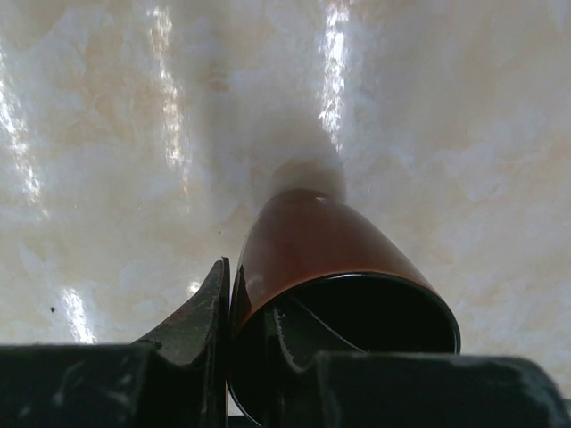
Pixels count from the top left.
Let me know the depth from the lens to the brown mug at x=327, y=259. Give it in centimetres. 10.7 cm
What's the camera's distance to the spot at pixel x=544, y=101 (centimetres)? 17.1 cm
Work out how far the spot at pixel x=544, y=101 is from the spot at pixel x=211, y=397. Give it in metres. 0.180 m
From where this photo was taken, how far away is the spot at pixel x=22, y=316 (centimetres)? 19.7 cm
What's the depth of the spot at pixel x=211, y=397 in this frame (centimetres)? 6.9 cm
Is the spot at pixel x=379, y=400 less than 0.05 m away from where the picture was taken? Yes
